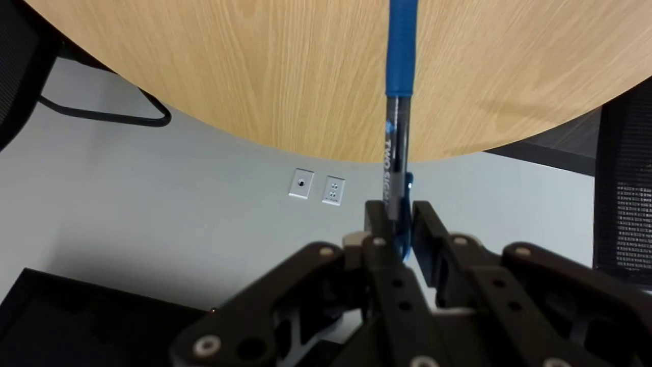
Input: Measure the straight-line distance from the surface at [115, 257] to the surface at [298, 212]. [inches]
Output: 26.7 inches.
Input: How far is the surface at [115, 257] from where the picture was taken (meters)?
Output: 1.351 meters.
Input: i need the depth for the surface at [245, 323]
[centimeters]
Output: 8.9 centimeters.
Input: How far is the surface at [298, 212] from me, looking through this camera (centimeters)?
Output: 149.8 centimeters.
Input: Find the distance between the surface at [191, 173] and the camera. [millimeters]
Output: 1511 millimeters.
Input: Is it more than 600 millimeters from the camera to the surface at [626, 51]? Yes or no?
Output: No.
